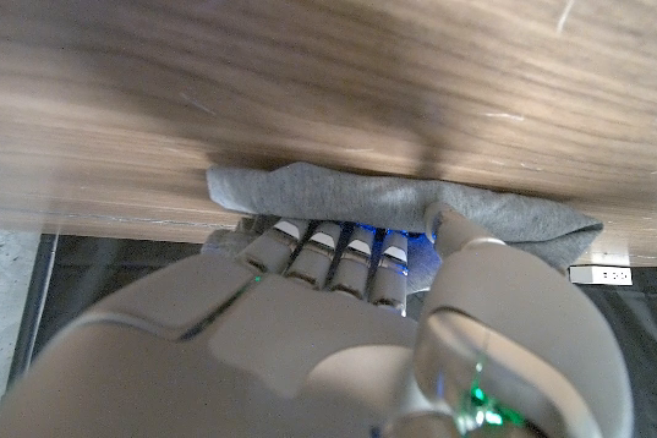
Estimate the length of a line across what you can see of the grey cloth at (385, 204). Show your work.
Physical size ≈ 22.8 cm
Edges: (207, 172), (591, 241)
Apparent size = √((591 − 207)² + (241 − 172)²) = 390 px
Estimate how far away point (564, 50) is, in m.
0.067
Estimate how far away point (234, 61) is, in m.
0.073
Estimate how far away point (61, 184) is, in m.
0.161
